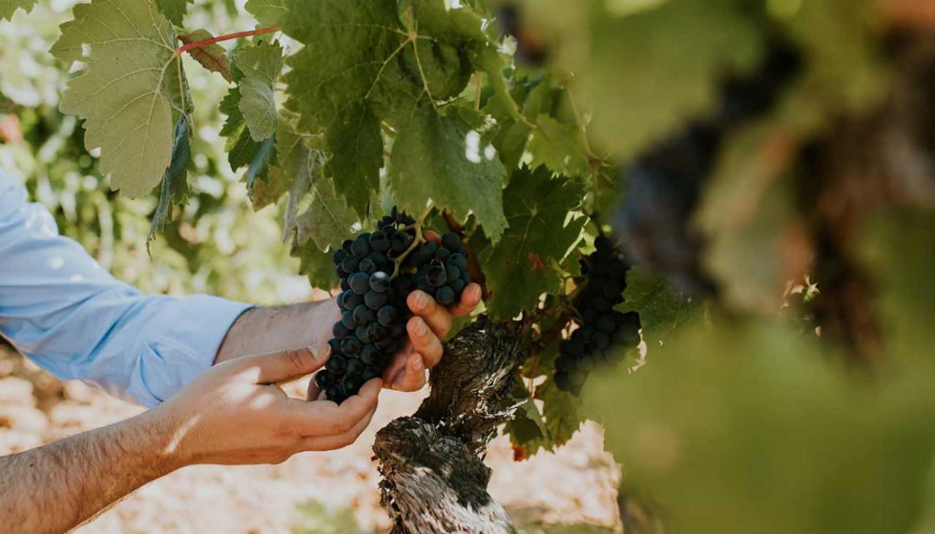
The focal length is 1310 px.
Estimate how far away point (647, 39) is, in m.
0.565
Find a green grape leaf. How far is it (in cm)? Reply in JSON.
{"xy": [530, 240], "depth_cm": 112.2}
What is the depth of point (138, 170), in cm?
110.3
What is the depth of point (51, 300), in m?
1.650
